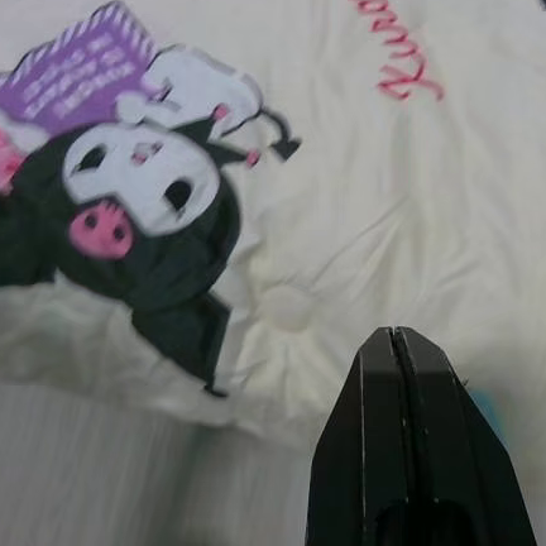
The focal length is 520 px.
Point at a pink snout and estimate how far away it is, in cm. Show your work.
Pixel: (101, 233)
Edge pixels: (70, 230), (132, 230)
Size in pixels = 132 - 70 = 62 px
True size ≈ 4.0 cm
Depth = focal length * true size / size in pixels = 520 * 4.0 / 62 = 33.5 cm
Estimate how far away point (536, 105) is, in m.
0.345
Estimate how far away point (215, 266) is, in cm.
33.1
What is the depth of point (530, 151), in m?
0.335
